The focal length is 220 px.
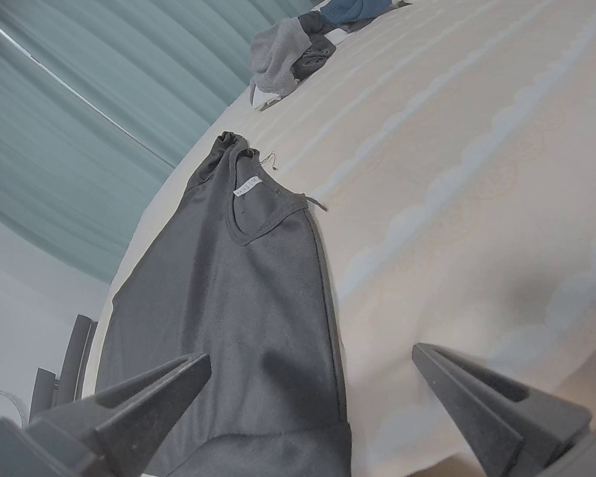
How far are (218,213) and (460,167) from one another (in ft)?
0.789

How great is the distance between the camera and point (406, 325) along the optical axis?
0.266 feet

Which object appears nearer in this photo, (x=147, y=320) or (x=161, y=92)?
(x=147, y=320)

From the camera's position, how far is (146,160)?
1.424 metres

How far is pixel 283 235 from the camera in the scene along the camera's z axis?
0.163 metres

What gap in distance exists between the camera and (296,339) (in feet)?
0.344

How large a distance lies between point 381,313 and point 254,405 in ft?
0.266

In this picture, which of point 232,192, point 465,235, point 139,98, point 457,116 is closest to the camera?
point 465,235

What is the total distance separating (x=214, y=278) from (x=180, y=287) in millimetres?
81

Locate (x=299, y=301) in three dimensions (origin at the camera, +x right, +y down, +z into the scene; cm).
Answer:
(0.1, 3.4, 11.7)

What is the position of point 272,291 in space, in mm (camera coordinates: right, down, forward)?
(-16, 33, 136)

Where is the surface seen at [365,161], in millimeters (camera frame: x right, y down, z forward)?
(47, -54, 148)

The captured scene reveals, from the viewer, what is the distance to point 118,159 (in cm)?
135.4

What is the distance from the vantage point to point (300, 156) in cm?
21.7

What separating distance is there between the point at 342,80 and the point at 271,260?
262 mm

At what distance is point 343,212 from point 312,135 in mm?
128

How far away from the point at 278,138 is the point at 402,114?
0.573ft

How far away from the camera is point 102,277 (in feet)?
6.477

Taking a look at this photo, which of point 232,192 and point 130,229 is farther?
point 130,229

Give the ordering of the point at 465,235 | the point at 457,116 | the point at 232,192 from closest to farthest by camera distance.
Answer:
the point at 465,235 < the point at 457,116 < the point at 232,192

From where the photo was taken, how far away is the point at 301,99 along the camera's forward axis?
12.47 inches

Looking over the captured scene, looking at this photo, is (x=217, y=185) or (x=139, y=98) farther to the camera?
(x=139, y=98)

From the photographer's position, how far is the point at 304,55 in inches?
14.45
